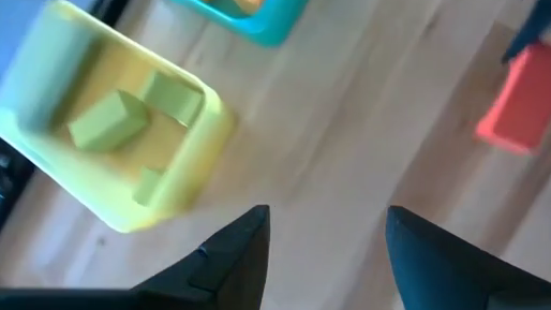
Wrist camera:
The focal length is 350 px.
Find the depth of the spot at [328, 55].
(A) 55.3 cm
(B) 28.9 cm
B

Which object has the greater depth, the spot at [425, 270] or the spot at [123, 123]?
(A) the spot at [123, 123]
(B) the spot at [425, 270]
A

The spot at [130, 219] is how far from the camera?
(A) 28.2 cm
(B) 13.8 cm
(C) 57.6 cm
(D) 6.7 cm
A

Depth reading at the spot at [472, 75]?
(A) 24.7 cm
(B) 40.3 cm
A

